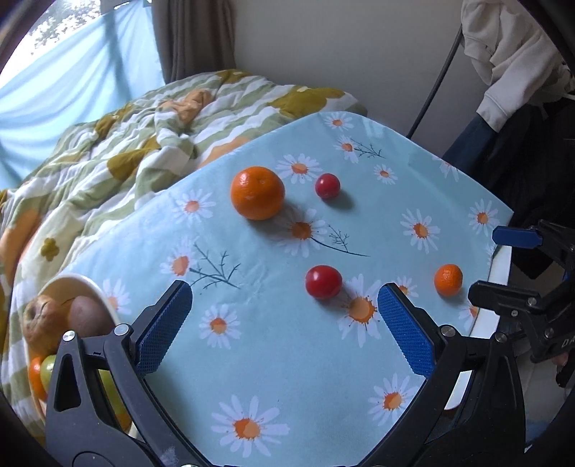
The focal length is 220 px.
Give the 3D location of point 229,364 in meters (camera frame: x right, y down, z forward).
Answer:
(-0.048, 0.124, 0.155)

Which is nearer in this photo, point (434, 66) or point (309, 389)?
point (309, 389)

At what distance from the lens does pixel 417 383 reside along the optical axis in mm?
140

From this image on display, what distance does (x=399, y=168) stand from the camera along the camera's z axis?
1.020ft

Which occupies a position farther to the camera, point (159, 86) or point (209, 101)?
point (159, 86)

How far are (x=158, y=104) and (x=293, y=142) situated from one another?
0.750 meters

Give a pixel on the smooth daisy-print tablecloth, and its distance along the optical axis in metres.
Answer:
[288,366], 0.157 metres

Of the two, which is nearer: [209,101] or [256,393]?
[256,393]

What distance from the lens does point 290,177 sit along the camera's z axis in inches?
11.09

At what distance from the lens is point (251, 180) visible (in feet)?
0.700

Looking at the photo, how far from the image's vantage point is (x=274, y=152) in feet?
1.019

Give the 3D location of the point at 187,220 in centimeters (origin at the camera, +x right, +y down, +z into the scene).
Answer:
(-11.3, 0.0, 23.6)

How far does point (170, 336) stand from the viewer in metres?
0.079

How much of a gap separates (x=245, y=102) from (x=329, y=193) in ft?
2.230

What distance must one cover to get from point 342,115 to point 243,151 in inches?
8.00

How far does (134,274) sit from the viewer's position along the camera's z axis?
0.192m

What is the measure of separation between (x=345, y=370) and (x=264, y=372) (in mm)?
70

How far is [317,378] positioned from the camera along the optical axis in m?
0.152
